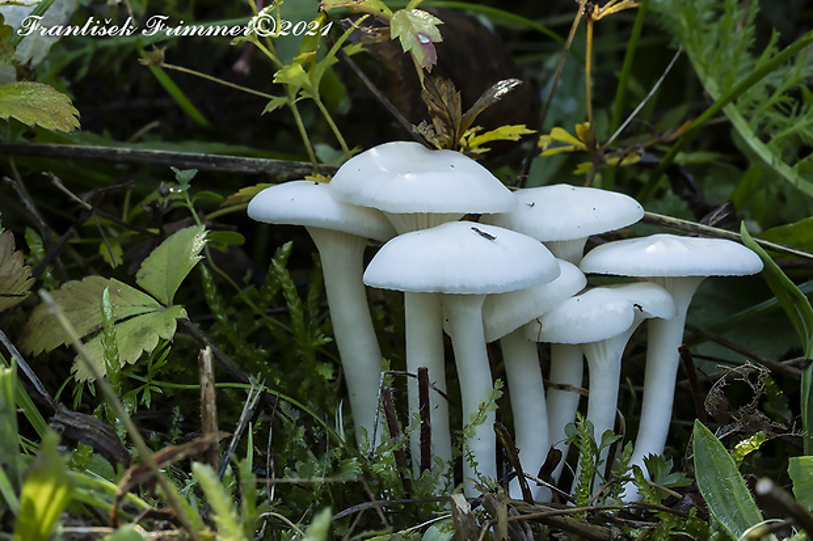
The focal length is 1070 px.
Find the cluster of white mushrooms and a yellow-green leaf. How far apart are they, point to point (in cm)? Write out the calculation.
Cluster of white mushrooms: at (500, 295), depth ~ 16.1 cm
Yellow-green leaf: at (81, 311), depth ~ 16.6 cm
Gap across the image ~ 6.4 cm
Depth gap = 16.6 - 16.1 = 0.5 cm
Distance = sqrt(gap across the image**2 + depth gap**2) = sqrt(6.4**2 + 0.5**2) = 6.4 cm
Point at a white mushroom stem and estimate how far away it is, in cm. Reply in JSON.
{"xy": [352, 324], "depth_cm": 17.5}
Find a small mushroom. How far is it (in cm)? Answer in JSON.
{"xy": [462, 303], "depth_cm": 15.8}
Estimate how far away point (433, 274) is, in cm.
14.6
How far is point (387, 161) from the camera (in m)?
0.16
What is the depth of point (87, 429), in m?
0.14
